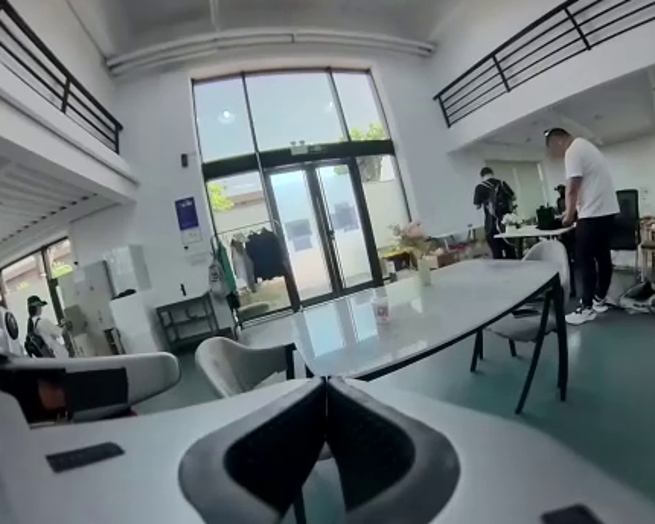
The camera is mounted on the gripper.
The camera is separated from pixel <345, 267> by 393 cm.
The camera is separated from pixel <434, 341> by 52 cm.
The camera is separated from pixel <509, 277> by 79 cm.
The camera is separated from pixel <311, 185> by 378 cm.
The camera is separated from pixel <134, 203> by 275 cm.
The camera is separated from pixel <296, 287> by 370 cm.
